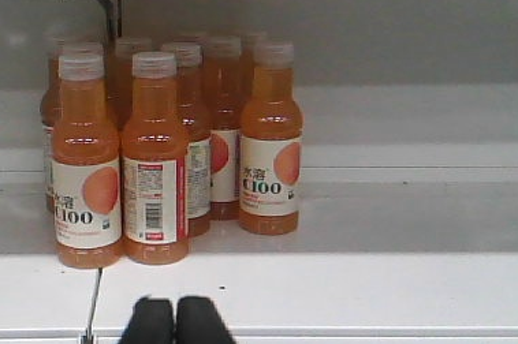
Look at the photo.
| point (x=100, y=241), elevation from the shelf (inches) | 1.0 |
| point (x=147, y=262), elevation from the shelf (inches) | 0.0 |
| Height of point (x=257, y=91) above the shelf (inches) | 5.8 |
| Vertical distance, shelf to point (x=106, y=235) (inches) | 1.3 |
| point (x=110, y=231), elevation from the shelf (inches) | 1.4 |
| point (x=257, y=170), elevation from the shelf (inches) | 2.8 |
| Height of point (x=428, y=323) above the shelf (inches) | 0.0 |
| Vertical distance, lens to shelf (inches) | 12.1 |
